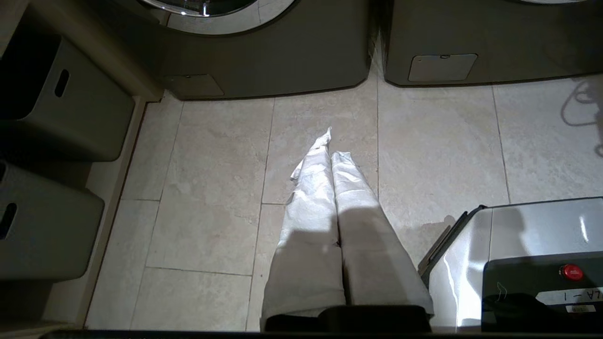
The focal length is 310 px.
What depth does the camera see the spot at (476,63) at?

I'd estimate 84.9 centimetres.

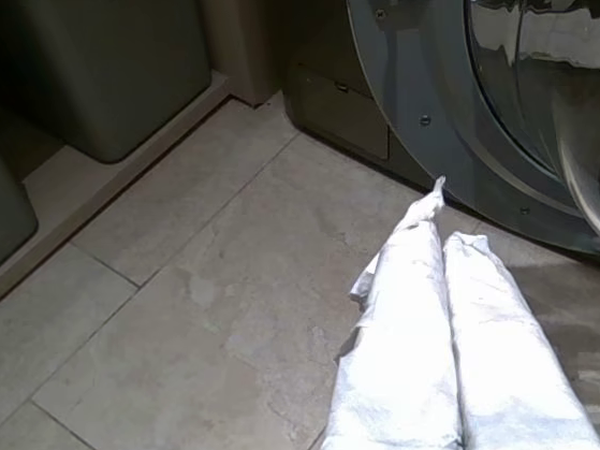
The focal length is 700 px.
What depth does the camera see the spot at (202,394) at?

I'd estimate 93.2 centimetres.

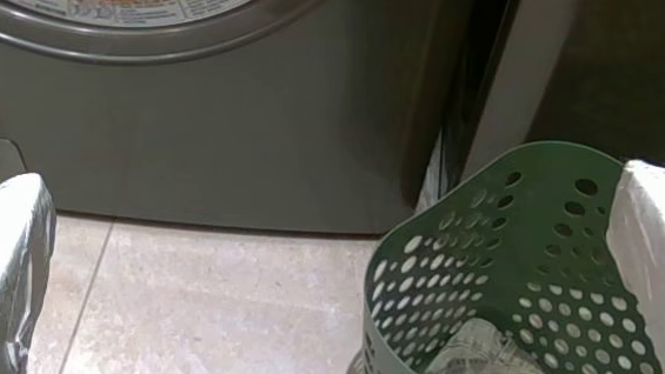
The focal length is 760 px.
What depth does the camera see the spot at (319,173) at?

I'd estimate 87.1 centimetres.

